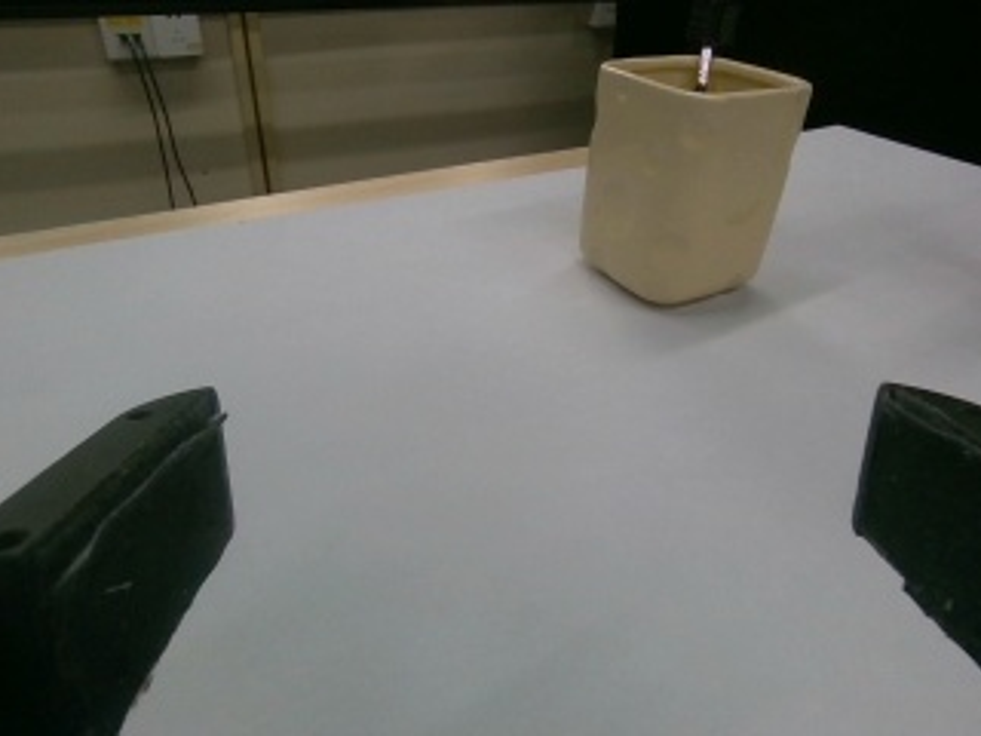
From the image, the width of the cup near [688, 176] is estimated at 9.7 centimeters.
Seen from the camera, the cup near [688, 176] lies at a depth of 30.4 centimeters.
